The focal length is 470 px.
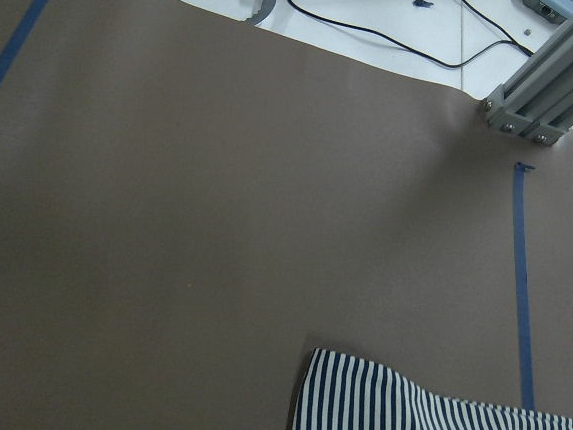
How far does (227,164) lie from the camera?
332 mm

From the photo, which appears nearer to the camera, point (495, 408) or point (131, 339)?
point (131, 339)

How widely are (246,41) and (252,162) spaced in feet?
0.370

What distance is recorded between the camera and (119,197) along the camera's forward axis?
30.4 cm

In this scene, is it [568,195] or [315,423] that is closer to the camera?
[315,423]

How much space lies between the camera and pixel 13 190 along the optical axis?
11.41 inches

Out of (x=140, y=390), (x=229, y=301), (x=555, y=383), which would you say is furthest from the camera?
(x=555, y=383)

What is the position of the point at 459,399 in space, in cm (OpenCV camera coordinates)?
(11.4, 12.2, 30.2)

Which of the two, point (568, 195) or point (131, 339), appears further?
point (568, 195)

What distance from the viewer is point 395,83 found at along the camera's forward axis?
1.315ft

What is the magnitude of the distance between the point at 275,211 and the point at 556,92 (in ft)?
0.787

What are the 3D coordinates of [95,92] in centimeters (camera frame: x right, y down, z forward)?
(-13.4, -8.6, 33.1)

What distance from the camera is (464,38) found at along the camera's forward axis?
0.612 metres

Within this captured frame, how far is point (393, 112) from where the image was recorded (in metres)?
0.387

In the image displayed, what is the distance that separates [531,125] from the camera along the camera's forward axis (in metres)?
0.393

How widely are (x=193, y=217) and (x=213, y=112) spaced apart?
0.086 m

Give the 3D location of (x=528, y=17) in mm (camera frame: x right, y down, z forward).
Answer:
(351, -286, 665)

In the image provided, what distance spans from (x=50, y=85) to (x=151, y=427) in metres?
0.234

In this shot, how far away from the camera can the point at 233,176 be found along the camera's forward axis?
32.9cm

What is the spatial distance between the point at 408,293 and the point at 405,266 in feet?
0.065

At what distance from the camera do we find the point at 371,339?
304 mm

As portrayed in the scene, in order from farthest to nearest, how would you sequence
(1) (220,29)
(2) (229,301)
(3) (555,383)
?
(1) (220,29) → (3) (555,383) → (2) (229,301)

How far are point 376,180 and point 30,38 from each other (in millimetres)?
271
